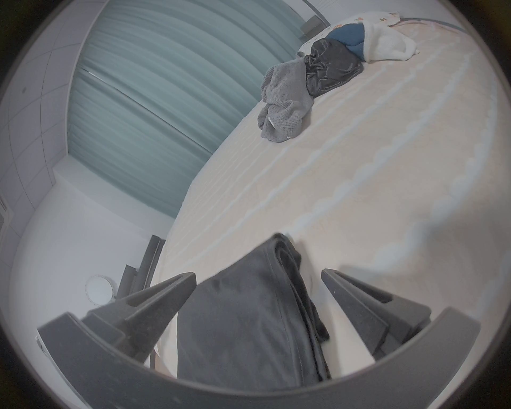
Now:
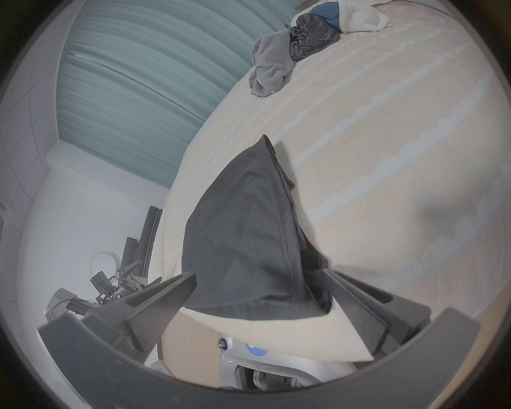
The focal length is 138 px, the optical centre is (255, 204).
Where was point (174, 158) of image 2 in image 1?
[180, 189]
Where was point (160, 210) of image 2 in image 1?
[162, 241]
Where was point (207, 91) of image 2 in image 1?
[215, 125]
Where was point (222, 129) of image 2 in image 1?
[226, 174]
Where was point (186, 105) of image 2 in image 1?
[193, 137]
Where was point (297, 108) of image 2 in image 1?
[333, 174]
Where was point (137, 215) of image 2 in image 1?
[139, 243]
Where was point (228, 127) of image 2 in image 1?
[233, 173]
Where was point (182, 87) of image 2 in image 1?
[189, 119]
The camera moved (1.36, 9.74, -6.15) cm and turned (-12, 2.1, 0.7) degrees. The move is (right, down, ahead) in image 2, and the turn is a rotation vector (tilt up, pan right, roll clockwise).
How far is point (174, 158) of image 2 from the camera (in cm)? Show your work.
In image 1: (180, 189)
Lens distortion: too large to triangulate
Estimated depth: about 184.4 cm
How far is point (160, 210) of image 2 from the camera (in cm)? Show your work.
In image 1: (162, 241)
Lens distortion: too large to triangulate
Estimated depth: about 219.2 cm
